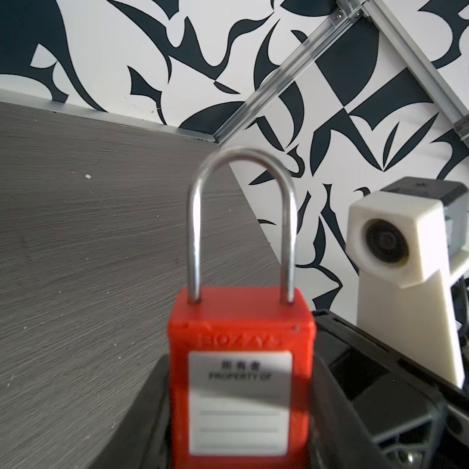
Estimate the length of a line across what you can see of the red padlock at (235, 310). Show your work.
Physical span ≈ 3.7 cm
Edge pixels: (172, 310), (310, 312)
Span in the image = √((310 − 172)² + (312 − 310)²) = 138 px
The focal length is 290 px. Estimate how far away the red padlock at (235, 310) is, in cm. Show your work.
Distance from the camera = focal length × physical span / span in the image = 290 × 3.7 / 138 = 7.8 cm
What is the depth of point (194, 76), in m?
0.593
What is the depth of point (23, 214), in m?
0.331
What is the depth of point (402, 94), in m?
0.594
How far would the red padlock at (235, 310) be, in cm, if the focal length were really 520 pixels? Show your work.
Distance from the camera = focal length × physical span / span in the image = 520 × 3.7 / 138 = 13.9 cm
